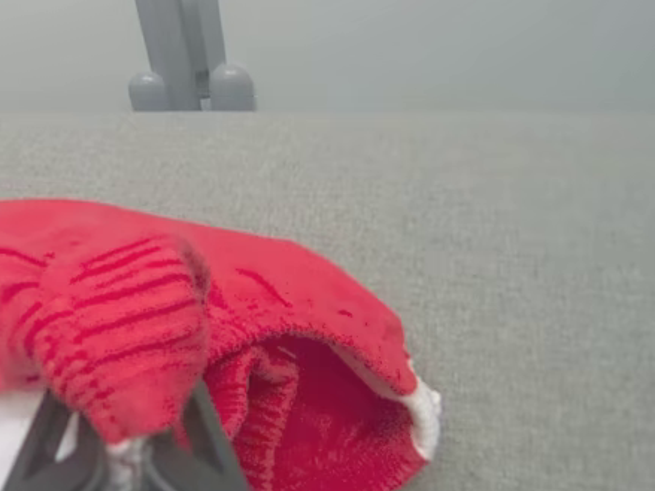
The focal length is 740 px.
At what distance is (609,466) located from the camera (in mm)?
211

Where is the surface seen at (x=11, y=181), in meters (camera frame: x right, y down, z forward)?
(-0.148, -0.032, 0.332)

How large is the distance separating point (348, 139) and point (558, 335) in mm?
140

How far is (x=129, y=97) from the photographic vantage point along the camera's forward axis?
0.682 m

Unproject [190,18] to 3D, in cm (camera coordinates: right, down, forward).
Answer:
(-11.6, -19.5, 64.1)

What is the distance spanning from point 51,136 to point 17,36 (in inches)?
13.84

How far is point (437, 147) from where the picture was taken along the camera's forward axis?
34.0cm

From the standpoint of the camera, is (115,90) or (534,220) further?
(115,90)

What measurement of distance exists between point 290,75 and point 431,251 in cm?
41.7

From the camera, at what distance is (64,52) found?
667 millimetres

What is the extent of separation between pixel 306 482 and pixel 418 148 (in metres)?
0.180

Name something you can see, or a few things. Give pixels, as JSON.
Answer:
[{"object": "open waistband", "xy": [308, 420]}]

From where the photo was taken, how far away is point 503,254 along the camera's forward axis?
0.276 metres

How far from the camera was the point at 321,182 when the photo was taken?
318 millimetres

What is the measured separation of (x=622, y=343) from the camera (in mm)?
244

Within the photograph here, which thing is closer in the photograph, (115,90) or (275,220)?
(275,220)

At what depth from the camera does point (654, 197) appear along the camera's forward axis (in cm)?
30.2
